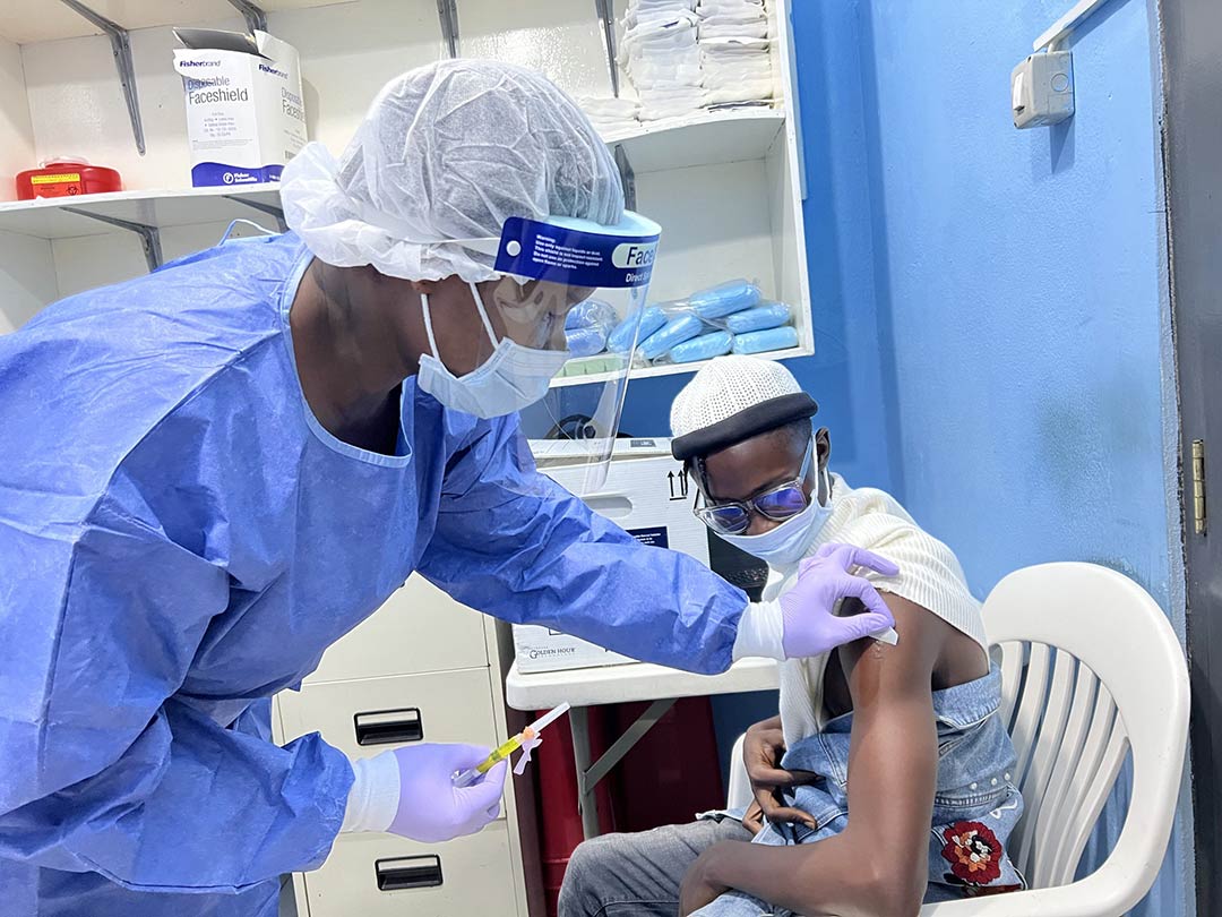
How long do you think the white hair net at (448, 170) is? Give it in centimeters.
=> approximately 28 cm
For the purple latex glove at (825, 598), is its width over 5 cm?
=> yes
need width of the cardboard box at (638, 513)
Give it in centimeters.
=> approximately 40 cm
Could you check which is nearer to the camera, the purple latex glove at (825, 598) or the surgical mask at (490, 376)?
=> the surgical mask
